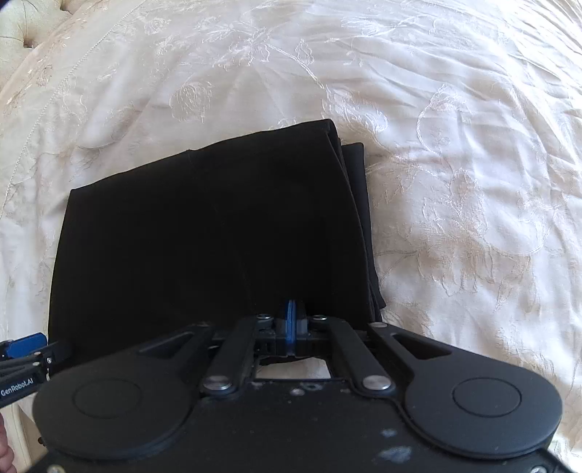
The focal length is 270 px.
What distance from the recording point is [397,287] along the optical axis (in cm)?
17.3

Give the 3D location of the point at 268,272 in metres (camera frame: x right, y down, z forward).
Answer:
(-0.020, 0.021, 0.172)

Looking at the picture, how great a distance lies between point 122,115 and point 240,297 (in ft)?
0.880

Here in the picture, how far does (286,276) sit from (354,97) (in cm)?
16.4

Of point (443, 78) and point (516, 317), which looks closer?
point (516, 317)

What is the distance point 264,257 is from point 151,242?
0.095 m

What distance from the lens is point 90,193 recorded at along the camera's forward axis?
218 mm

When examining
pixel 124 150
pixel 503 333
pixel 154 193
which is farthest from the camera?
pixel 124 150

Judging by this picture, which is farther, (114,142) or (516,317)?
(114,142)

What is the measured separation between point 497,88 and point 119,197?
39.6 centimetres

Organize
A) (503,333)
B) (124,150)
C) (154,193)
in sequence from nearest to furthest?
(503,333)
(154,193)
(124,150)

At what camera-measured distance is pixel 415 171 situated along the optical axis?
7.39 inches

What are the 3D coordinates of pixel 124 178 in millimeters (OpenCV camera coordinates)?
(-164, -58, 210)

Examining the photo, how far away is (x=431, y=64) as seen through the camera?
0.213 meters

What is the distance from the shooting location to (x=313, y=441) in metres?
0.040

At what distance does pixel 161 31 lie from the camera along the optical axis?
29.4cm

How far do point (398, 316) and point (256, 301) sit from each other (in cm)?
9.4

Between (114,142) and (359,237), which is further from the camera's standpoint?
(114,142)

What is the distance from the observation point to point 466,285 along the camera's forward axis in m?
0.164

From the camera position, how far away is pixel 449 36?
226 mm

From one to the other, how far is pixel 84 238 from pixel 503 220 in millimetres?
374

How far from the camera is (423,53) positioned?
21.9 centimetres

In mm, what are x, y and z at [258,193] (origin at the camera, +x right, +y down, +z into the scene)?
(-28, -32, 182)
